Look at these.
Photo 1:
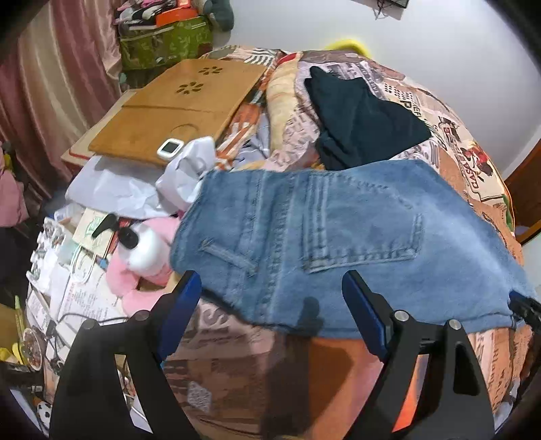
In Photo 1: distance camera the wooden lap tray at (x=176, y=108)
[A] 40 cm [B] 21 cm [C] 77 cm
A
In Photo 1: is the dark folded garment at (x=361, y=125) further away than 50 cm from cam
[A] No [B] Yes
A
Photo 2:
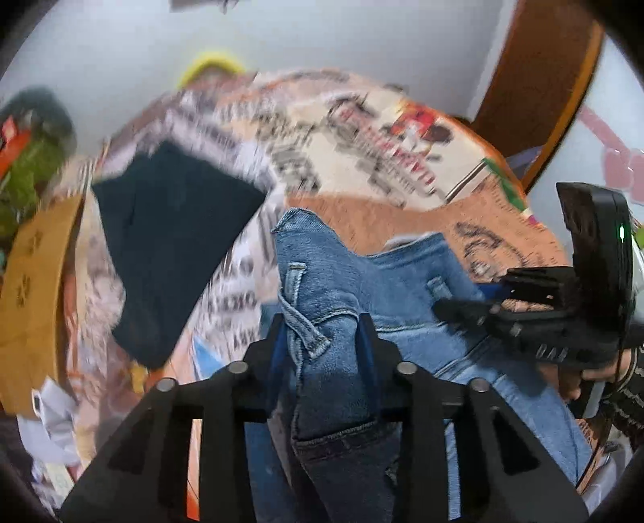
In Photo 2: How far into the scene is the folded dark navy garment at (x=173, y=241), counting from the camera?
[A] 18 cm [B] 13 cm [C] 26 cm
C
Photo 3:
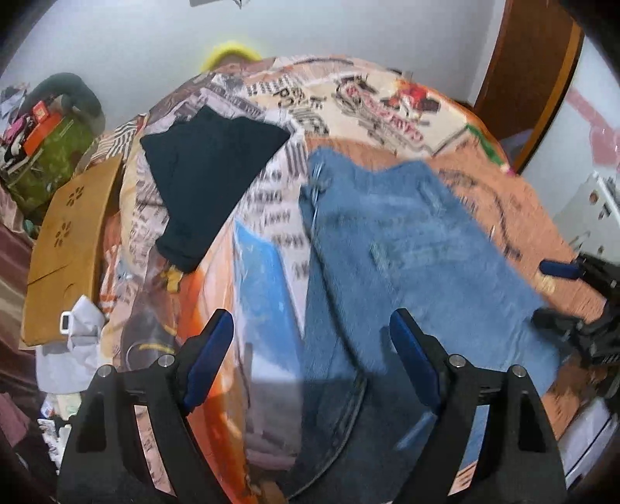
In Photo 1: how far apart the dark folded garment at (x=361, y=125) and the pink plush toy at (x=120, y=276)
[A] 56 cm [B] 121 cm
A
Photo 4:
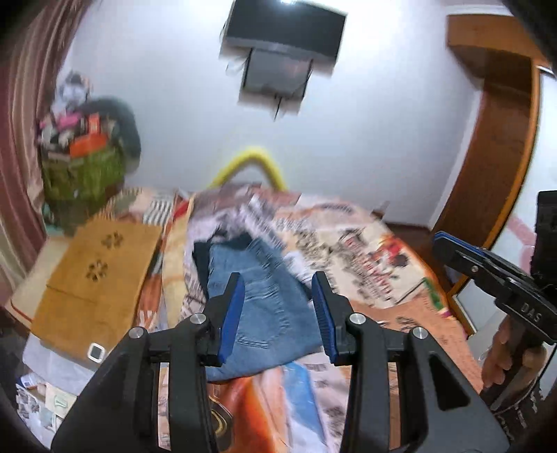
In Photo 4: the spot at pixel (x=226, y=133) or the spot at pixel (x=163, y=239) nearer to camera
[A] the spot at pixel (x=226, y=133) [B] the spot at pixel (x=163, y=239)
B
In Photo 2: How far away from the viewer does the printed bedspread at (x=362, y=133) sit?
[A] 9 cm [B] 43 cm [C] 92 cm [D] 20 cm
B
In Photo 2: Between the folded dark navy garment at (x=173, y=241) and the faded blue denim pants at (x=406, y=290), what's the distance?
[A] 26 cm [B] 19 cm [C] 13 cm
A
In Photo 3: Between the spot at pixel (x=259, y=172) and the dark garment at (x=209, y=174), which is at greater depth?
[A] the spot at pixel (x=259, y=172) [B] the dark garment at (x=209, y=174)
B
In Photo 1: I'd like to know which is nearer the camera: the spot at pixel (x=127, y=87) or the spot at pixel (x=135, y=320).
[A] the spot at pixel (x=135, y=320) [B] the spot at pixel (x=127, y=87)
A
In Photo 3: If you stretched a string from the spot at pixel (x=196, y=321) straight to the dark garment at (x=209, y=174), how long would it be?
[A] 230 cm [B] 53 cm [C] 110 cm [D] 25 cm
D
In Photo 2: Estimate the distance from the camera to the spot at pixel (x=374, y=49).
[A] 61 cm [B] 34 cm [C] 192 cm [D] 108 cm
D
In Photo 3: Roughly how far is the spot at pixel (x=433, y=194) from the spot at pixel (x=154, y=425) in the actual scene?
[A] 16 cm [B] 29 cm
B
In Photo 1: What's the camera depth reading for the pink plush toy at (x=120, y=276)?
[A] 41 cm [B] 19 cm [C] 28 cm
C
